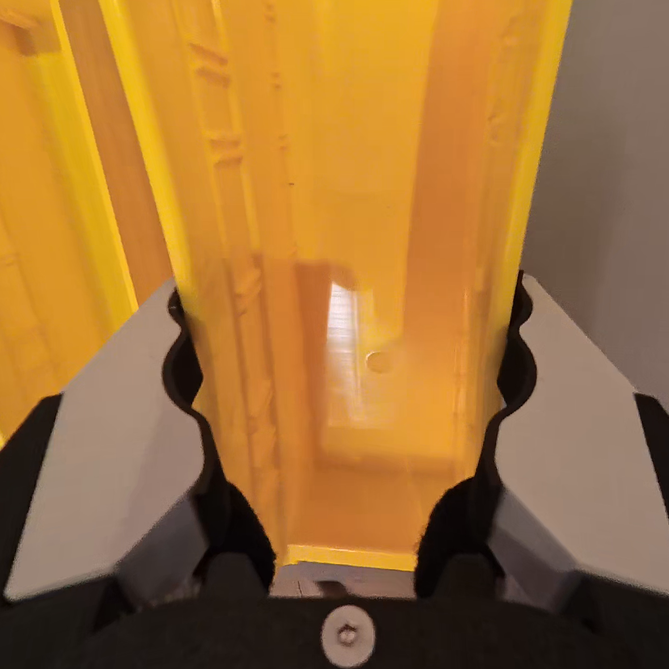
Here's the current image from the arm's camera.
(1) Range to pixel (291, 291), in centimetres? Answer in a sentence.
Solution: The depth is 21.1 centimeters.
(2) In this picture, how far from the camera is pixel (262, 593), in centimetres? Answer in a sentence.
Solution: The depth is 5.9 centimeters.
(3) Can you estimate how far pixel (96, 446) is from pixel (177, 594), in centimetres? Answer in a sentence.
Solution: My estimate is 2.7 centimeters.
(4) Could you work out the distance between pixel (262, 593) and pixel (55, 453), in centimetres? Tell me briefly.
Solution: Approximately 4.4 centimeters.
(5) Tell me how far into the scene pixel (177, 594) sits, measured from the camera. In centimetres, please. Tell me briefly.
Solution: Maybe 7.1 centimeters.
